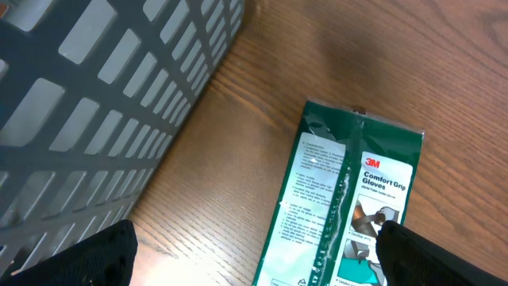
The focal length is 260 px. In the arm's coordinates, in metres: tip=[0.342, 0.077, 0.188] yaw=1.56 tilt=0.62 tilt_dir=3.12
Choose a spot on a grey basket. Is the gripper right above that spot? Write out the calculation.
Grey basket: at (108, 62)
Going straight down, the gripper lands at: (253, 202)
Error right in the image ~ -0.064 m
Error up in the image ~ 0.070 m
Image right, in the arm's axes = (cos(yaw), sin(yaw)) = (cos(1.56), sin(1.56)) = (0.011, 1.000)
Image up, in the arm's axes = (-sin(yaw), cos(yaw)) = (-1.000, 0.011)
Move = error right * image right + error up * image up = -0.064 * (0.011, 1.000) + 0.070 * (-1.000, 0.011) = (-0.071, -0.063) m
Goal = tip + move = (0.342, 0.077) + (-0.071, -0.063) = (0.271, 0.014) m
Distance to move = sqrt((-0.071)**2 + (-0.063)**2) = 0.095 m
Lined up (within 0.02 m)? 0.095 >= 0.02, so no
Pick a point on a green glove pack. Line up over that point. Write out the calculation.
Green glove pack: at (353, 163)
Going straight down, the gripper lands at: (253, 202)
Error right in the image ~ 0.109 m
Error up in the image ~ 0.042 m
Image right, in the arm's axes = (cos(yaw), sin(yaw)) = (cos(1.56), sin(1.56)) = (0.011, 1.000)
Image up, in the arm's axes = (-sin(yaw), cos(yaw)) = (-1.000, 0.011)
Move = error right * image right + error up * image up = 0.109 * (0.011, 1.000) + 0.042 * (-1.000, 0.011) = (-0.041, 0.109) m
Goal = tip + move = (0.342, 0.077) + (-0.041, 0.109) = (0.301, 0.186) m
Distance to move = sqrt((-0.041)**2 + 0.109**2) = 0.116 m
Already lined up (within 0.02 m)? 0.116 >= 0.02, so no
